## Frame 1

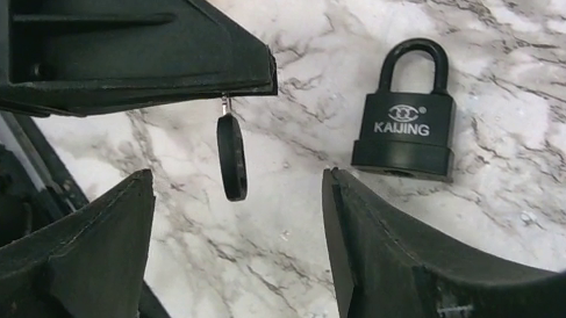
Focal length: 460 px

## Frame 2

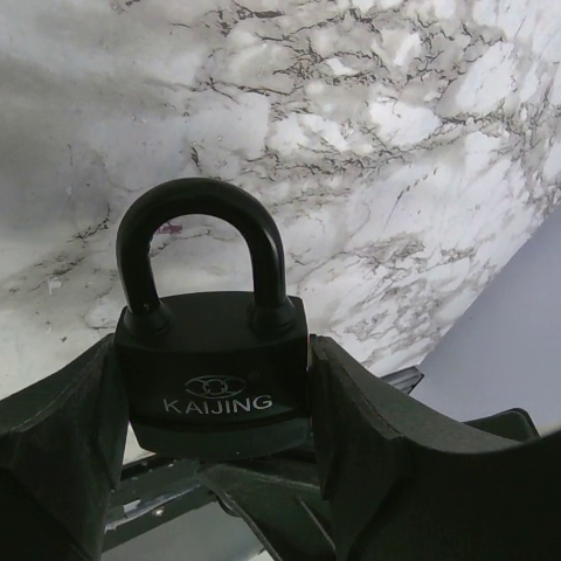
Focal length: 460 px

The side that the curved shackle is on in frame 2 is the left.
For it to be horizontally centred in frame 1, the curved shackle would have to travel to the left.
